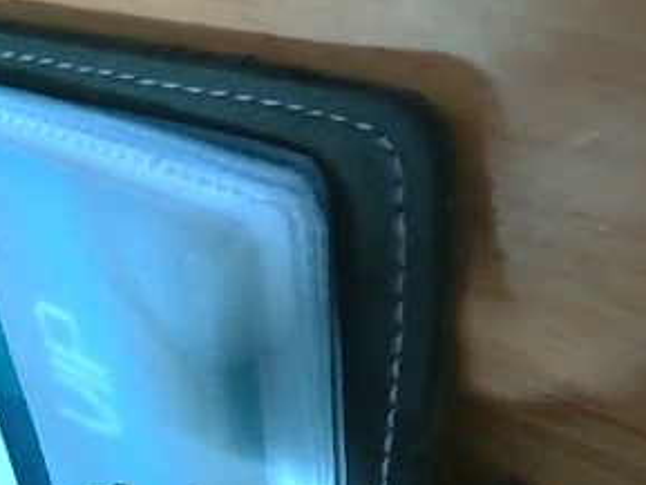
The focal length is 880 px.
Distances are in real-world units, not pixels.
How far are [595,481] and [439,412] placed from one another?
17mm

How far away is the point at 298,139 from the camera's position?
0.256 feet

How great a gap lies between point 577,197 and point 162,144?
38 mm

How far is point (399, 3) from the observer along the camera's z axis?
0.069 meters

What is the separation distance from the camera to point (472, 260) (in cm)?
8.0

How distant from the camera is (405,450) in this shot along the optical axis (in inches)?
3.48

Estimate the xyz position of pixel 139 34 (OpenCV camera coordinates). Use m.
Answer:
(-0.018, -0.021, 0.088)

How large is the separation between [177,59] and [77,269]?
2.9cm

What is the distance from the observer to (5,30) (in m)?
0.096

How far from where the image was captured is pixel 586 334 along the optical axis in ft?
0.254

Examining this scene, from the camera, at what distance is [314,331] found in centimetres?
8.2

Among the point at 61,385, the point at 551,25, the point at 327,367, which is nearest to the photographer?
the point at 551,25

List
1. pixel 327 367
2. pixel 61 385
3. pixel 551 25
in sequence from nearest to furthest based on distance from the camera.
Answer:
pixel 551 25
pixel 327 367
pixel 61 385

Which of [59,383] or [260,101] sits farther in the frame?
[59,383]

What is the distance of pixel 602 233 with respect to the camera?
0.071 meters

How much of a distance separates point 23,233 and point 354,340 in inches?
1.68

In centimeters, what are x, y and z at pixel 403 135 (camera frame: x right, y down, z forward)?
(0.7, -0.9, 7.2)

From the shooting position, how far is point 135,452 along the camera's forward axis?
0.114 metres

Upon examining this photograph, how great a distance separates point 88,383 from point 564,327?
0.062m

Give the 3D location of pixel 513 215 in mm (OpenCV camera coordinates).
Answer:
(16, -2, 75)

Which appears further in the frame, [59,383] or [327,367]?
[59,383]

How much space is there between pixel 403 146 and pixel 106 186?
1.25 inches
